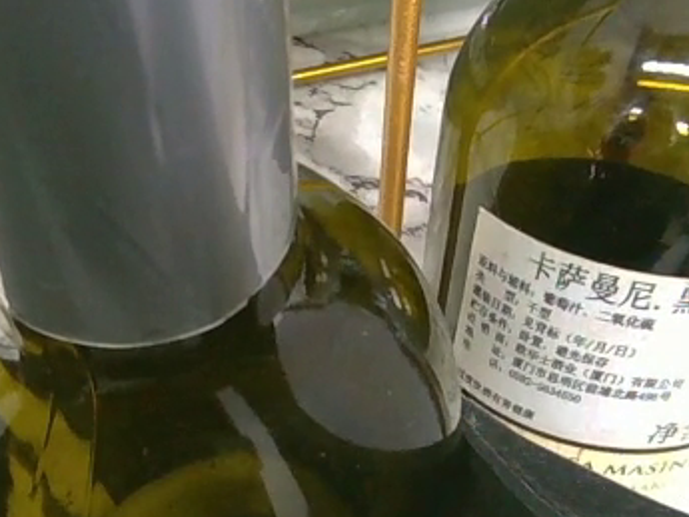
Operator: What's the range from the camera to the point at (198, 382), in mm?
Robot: 87 mm
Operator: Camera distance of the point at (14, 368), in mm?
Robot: 86 mm
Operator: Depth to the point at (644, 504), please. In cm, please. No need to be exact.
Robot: 9 cm
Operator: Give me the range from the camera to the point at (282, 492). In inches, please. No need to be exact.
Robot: 4 in
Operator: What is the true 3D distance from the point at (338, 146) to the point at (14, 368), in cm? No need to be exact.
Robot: 22 cm
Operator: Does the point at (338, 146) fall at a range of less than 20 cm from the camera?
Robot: No
